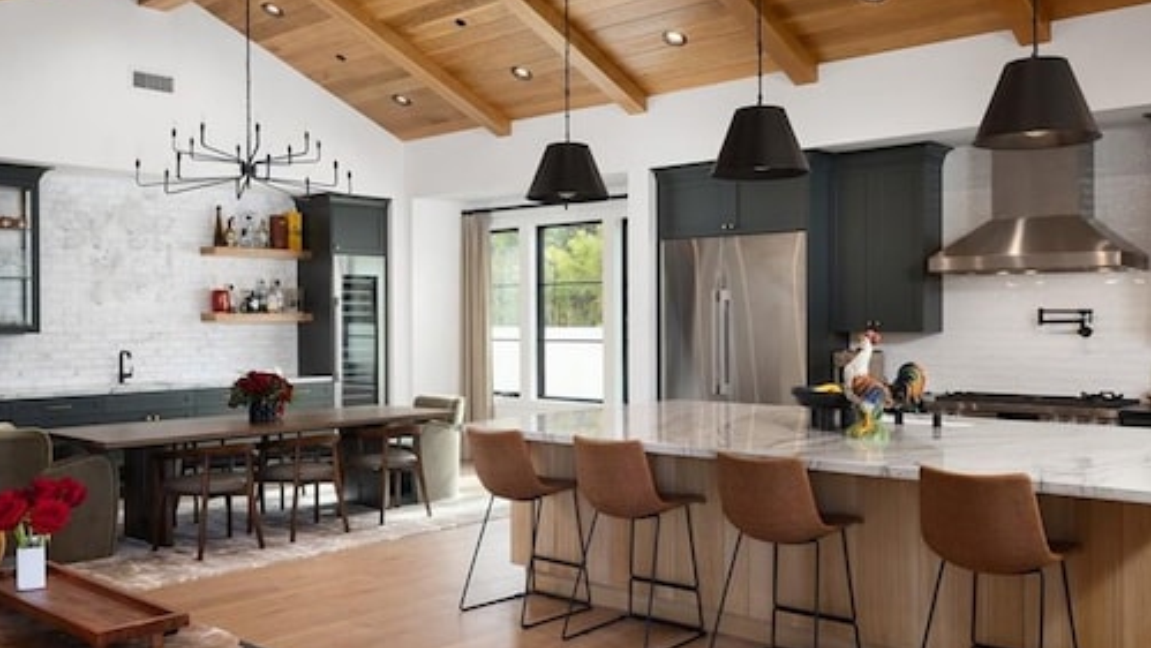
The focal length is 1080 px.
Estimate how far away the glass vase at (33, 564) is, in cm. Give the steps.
Endpoints: (31, 544), (31, 591)
Actual span ≈ 13.8 cm
Span in pixels = 591 - 544 = 47 px
Depth = focal length × actual span / span in pixels = 1080 × 13.8 / 47 = 317.1 cm
